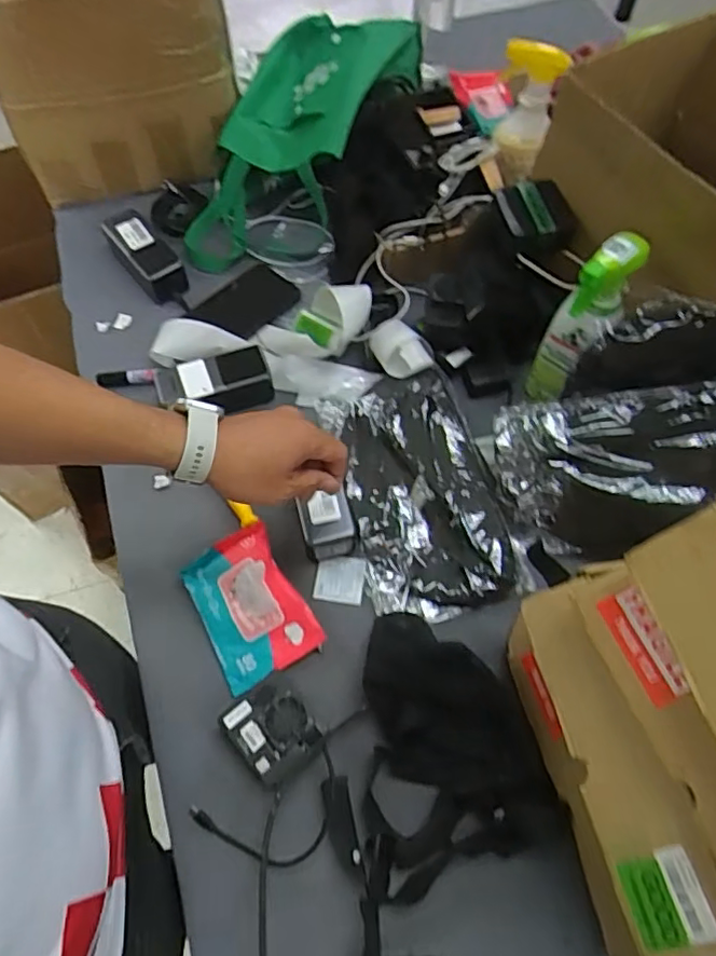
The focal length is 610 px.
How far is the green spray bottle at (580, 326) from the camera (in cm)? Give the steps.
Edges: (634, 234), (537, 401)
Real span: about 20.4 cm
Span in the image = sqrt((634 - 537)^2 + (401 - 234)^2) = 193 px
Distance from the camera = focal length * real span / span in the image = 610 * 20.4 / 193 = 64.5 cm
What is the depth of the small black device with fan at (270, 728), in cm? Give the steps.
Edges: (243, 696), (299, 770)
Real span: about 8.3 cm
Span in the image = sqrt((299 - 243)^2 + (770 - 696)^2) = 93 px
Distance from the camera = focal length * real span / span in the image = 610 * 8.3 / 93 = 54.4 cm
